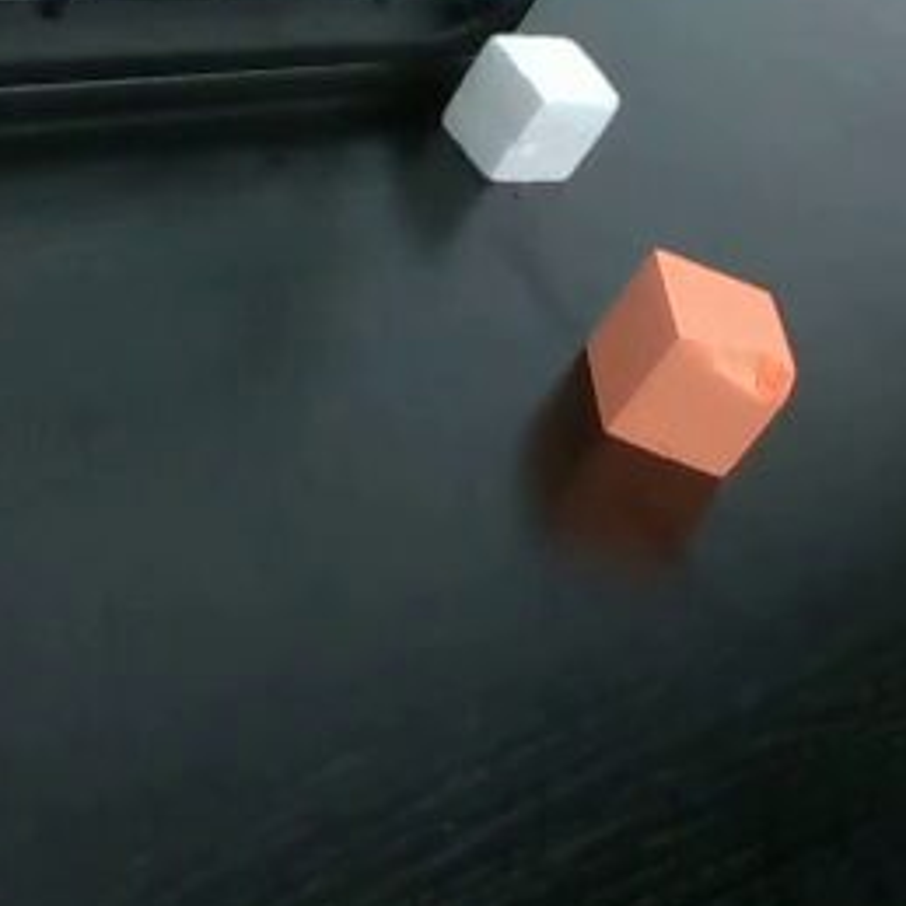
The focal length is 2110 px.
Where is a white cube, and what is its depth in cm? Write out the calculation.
Location: (533, 106)
Endpoints: (474, 163), (583, 54)
Size in pixels = √((583 − 474)² + (163 − 54)²) = 154 px
Physical size ≈ 4.7 cm
Depth = focal length × physical size ÷ size in pixels = 2110 × 4.7 ÷ 154 = 64.4 cm
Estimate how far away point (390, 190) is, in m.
0.58
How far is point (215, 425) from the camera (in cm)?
46.4
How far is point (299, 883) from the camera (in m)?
0.37
